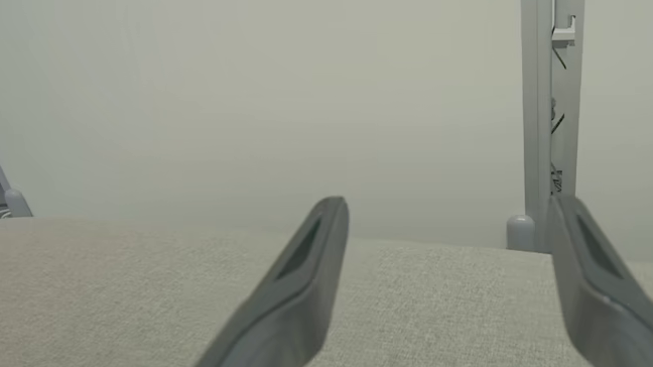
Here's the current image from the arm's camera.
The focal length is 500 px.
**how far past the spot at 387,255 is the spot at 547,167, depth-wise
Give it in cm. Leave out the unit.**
19.6

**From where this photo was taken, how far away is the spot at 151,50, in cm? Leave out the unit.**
80.4

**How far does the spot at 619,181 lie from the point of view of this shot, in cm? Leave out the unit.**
57.4

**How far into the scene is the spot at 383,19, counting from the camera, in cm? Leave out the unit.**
61.7

